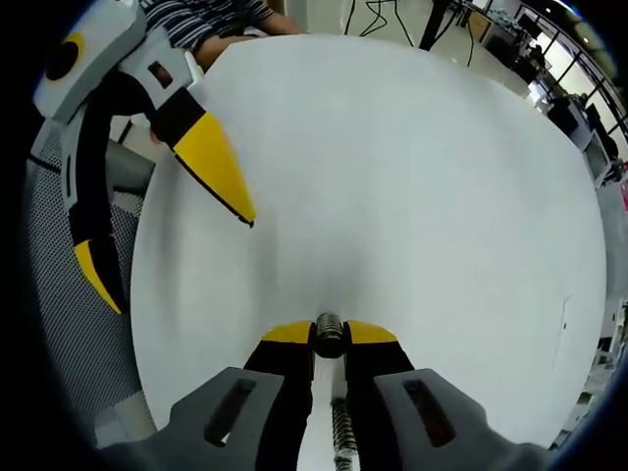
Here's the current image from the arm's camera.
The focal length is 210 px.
Looking at the point at (366, 74) and the point at (315, 154), the camera sits closer to the point at (315, 154).
Between the point at (324, 119) and the point at (408, 279), the greater distance from the camera belongs to the point at (324, 119).
The estimated depth of the point at (397, 187) from the camera is 162 millimetres.
The distance between the lens and the point at (489, 257) is 148 millimetres.
The point at (147, 183) has a depth from the camera of 169 millimetres.
